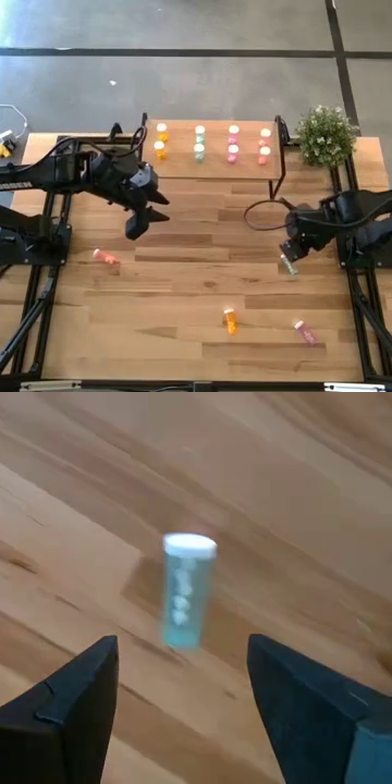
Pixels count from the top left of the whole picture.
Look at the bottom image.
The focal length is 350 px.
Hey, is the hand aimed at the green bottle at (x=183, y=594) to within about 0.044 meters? yes
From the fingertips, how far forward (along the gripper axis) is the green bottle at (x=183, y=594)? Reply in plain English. The forward distance from the fingertips along the tool axis to the green bottle at (x=183, y=594) is 0.104 meters.
